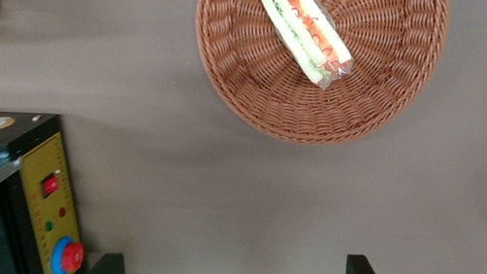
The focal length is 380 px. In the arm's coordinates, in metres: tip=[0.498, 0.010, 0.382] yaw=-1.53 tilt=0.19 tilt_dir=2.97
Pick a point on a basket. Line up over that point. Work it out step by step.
Basket: at (243, 85)
Spot straight below the gripper: (266, 84)
Error right in the image ≈ -0.029 m
Error up in the image ≈ 0.001 m
Image right, in the arm's axes = (cos(yaw), sin(yaw)) = (cos(-1.53), sin(-1.53)) = (0.041, -0.999)
Image up, in the arm's axes = (-sin(yaw), cos(yaw)) = (0.999, 0.041)
Move = error right × image right + error up × image up = -0.029 × (0.041, -0.999) + 0.001 × (0.999, 0.041) = (0.000, 0.029) m
New position = tip + move = (0.498, 0.010) + (0.000, 0.029) = (0.498, 0.039) m
Distance to move = √(0.000² + 0.029²) = 0.029 m
Lined up before the move (within 0.02 m)? 0.029 ≥ 0.02, so no
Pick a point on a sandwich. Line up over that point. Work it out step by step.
Sandwich: at (304, 28)
Spot straight below the gripper: (266, 84)
Error right in the image ≈ 0.044 m
Error up in the image ≈ 0.078 m
Image right, in the arm's axes = (cos(yaw), sin(yaw)) = (cos(-1.53), sin(-1.53)) = (0.041, -0.999)
Image up, in the arm's axes = (-sin(yaw), cos(yaw)) = (0.999, 0.041)
Move = error right × image right + error up × image up = 0.044 × (0.041, -0.999) + 0.078 × (0.999, 0.041) = (0.080, -0.041) m
New position = tip + move = (0.498, 0.010) + (0.080, -0.041) = (0.578, -0.031) m
Distance to move = √(0.080² + (-0.041)²) = 0.090 m
Lined up before the move (within 0.02 m)? 0.090 ≥ 0.02, so no
